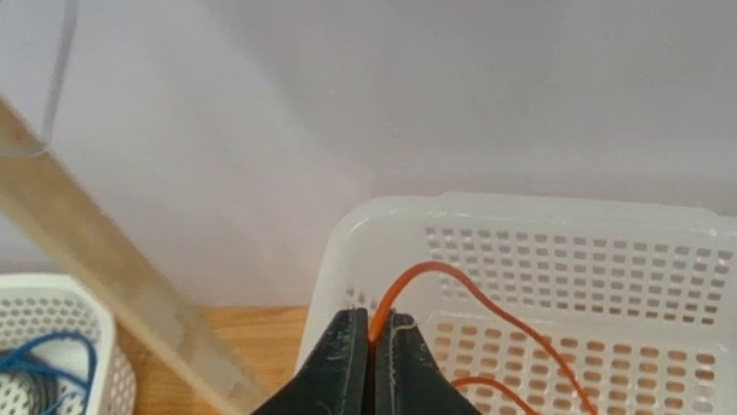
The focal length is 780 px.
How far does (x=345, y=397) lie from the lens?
3.84 inches

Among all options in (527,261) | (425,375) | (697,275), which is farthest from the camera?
(527,261)

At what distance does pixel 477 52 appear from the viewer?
15.14 inches

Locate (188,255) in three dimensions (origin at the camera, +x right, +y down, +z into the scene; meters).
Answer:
(-0.135, 0.037, 0.585)

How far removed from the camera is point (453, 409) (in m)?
0.093

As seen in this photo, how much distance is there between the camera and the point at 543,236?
0.428 meters

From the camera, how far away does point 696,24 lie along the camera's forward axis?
1.156ft

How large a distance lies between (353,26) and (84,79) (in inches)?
6.41

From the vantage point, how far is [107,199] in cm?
53.3

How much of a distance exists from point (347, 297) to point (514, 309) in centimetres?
11.8

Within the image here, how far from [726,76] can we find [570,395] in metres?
0.210

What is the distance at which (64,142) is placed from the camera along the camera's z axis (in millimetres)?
486

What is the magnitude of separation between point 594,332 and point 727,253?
109 millimetres

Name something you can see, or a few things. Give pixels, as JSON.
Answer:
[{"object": "thin orange wire", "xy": [546, 344]}]

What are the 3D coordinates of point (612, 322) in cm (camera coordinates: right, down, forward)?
(15.0, 7.0, 47.4)

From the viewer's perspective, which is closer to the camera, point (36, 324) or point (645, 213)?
point (645, 213)

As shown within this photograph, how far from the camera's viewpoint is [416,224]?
17.55 inches

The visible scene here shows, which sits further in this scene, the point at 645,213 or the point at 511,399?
the point at 511,399
